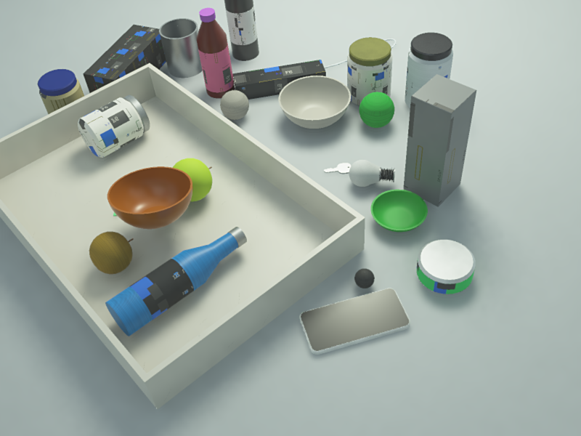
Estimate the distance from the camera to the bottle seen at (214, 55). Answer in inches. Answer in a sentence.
The camera is 50.0 inches from the bottle seen at (214, 55).
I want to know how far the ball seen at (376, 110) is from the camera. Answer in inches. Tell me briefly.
Depth: 47.2 inches.
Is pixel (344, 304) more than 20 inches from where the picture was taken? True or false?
True.
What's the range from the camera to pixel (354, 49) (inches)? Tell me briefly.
48.6 inches, roughly.
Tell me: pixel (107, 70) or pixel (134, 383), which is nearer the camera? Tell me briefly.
pixel (134, 383)
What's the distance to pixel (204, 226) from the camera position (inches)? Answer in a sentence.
Pixel (204, 226) sits about 43.3 inches away.
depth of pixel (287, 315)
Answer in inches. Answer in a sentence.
It's 38.2 inches away.
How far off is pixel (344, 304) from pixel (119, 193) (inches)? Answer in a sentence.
My estimate is 16.1 inches.
